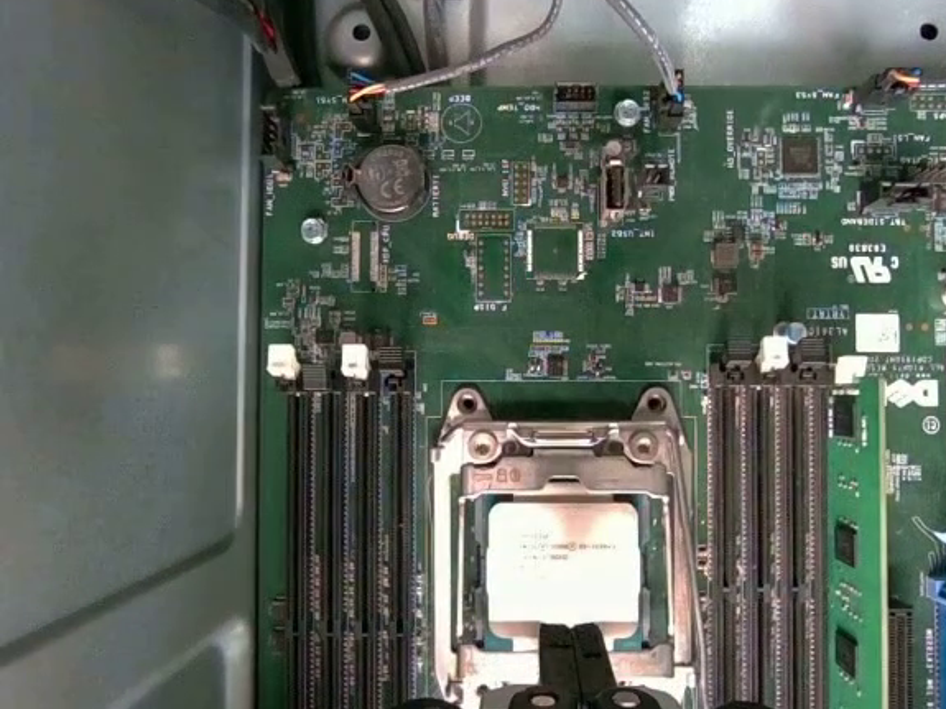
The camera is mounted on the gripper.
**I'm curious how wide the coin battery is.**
2.2 cm

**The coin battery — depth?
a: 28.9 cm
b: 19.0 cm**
b

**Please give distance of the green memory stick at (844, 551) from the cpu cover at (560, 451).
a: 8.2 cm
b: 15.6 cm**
a

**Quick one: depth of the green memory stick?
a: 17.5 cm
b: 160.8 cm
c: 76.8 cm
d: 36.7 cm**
a

